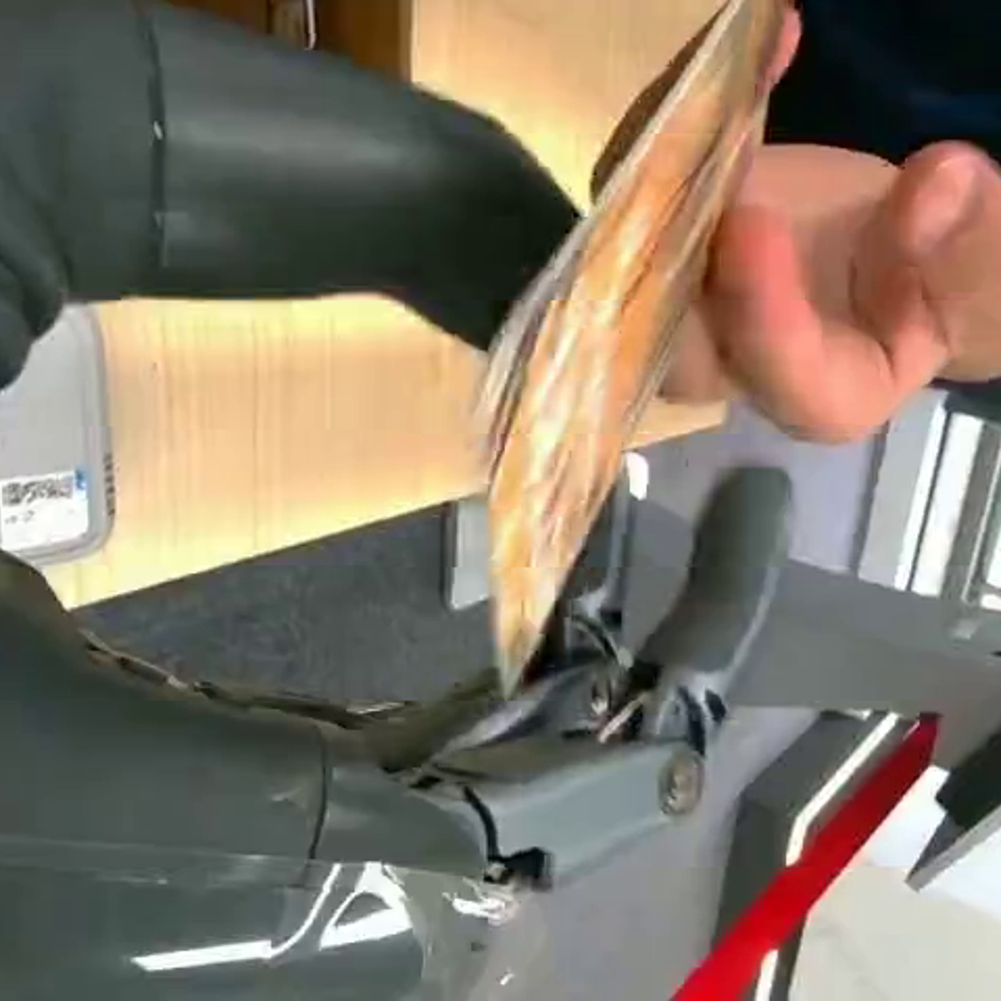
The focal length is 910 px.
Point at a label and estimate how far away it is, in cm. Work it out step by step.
Pixel: (42, 501)
Edges: (38, 477), (47, 547)
Apparent span = sqrt((47 - 38)^2 + (547 - 477)^2) = 71 px
Physical span ≈ 2.2 cm
Depth = focal length * physical span / apparent span = 910 * 2.2 / 71 = 28.2 cm
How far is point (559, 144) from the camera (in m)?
0.448
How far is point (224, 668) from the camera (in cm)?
126.6
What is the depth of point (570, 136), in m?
0.452
